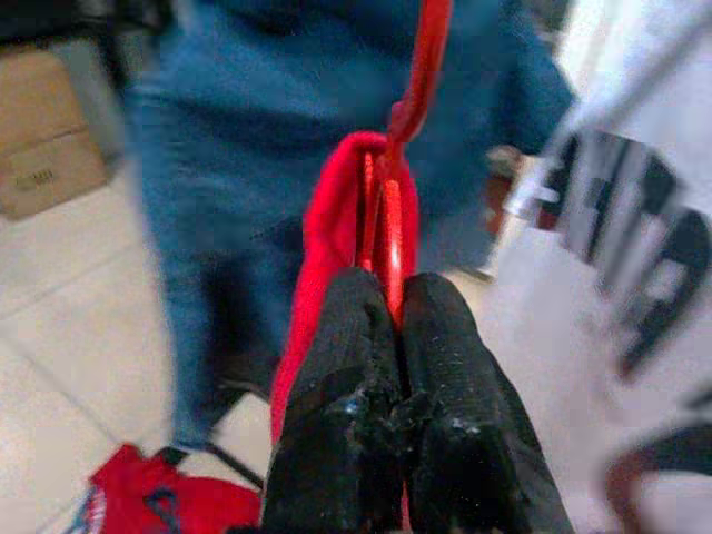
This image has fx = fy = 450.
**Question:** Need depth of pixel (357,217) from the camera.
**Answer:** ~0.142 metres

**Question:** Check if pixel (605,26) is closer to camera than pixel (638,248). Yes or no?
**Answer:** no

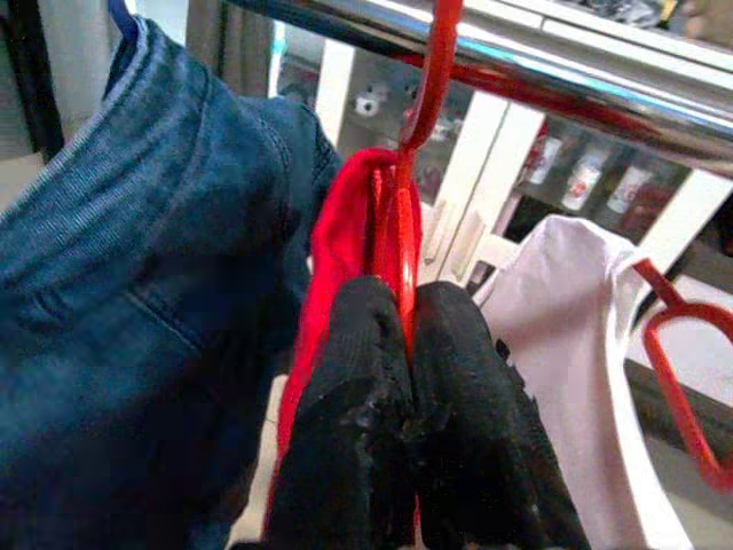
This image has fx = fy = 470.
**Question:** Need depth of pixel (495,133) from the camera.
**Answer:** ~0.787 metres

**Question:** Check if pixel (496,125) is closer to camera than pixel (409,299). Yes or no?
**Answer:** no

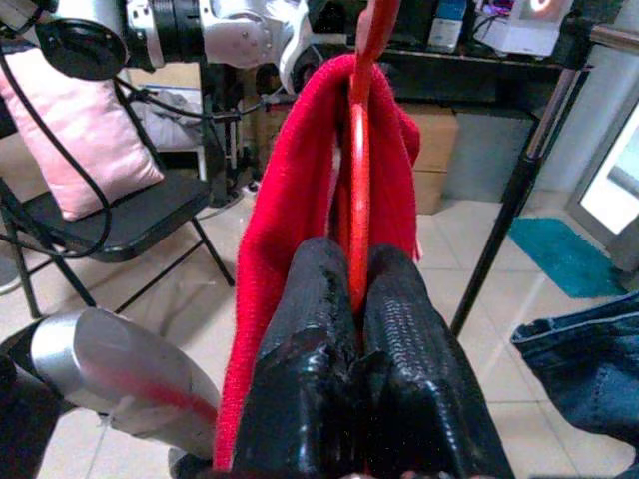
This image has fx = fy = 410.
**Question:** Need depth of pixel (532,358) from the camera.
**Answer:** ~0.403 metres

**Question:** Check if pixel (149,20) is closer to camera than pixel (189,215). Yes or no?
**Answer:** yes

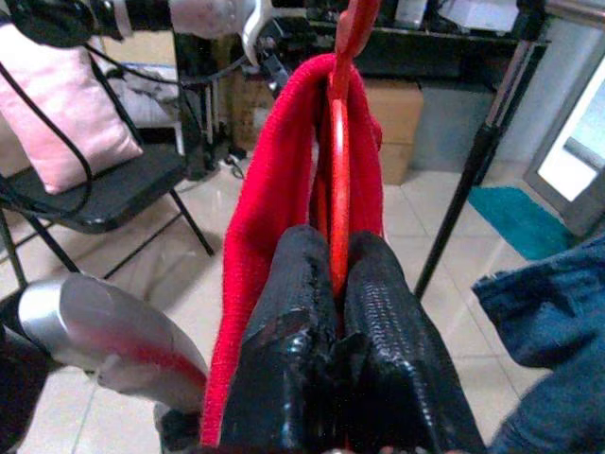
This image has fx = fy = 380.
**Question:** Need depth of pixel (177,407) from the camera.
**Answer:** ~0.465 metres

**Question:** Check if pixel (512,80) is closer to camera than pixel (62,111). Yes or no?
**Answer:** yes

